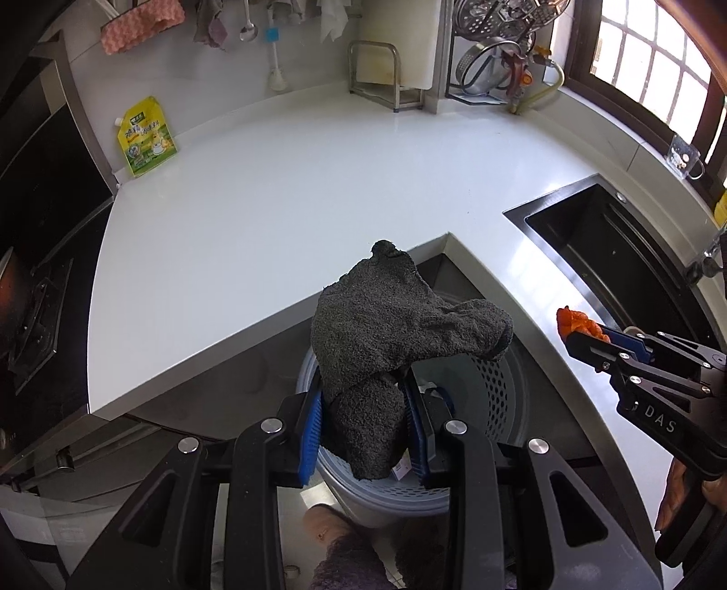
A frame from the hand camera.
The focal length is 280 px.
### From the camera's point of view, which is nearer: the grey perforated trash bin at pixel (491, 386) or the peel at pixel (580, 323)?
The peel

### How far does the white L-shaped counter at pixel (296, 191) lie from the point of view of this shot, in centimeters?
Approximately 35.0 centimeters

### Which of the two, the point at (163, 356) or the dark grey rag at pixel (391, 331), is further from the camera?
The point at (163, 356)

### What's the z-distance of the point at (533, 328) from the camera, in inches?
Approximately 9.5 inches

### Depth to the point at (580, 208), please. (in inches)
Approximately 17.2 inches

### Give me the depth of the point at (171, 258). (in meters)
Approximately 0.296 meters

